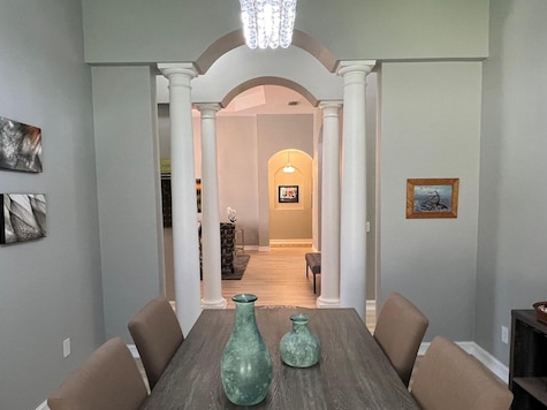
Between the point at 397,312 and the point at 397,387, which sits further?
the point at 397,312

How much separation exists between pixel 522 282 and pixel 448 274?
636 mm

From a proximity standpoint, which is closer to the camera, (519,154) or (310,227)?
(519,154)

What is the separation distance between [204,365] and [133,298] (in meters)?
1.93

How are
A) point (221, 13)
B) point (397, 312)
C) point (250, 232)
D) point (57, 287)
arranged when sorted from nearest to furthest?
point (397, 312) < point (57, 287) < point (221, 13) < point (250, 232)

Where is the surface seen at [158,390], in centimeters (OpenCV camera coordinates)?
(-39, 63, 124)

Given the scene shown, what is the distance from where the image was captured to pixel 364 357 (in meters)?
1.49

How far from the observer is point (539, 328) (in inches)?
69.7

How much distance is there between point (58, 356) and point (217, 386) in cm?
181

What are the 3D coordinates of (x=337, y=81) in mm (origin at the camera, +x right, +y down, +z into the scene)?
(710, -1356, 4186)

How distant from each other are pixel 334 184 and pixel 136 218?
227 centimetres

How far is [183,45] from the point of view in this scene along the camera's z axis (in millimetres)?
3027

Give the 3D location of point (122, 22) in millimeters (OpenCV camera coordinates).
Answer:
(-1185, -1428, 3011)

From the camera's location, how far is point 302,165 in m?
11.1

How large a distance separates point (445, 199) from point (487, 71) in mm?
1036

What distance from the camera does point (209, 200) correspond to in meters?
4.38

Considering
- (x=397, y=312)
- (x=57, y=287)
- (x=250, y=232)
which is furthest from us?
(x=250, y=232)

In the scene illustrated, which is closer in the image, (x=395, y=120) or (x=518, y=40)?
(x=518, y=40)

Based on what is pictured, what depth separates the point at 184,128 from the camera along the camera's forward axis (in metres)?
3.17

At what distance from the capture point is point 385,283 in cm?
311

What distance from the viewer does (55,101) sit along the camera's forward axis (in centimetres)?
261

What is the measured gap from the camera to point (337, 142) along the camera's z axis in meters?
4.40

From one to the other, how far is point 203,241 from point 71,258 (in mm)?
1891
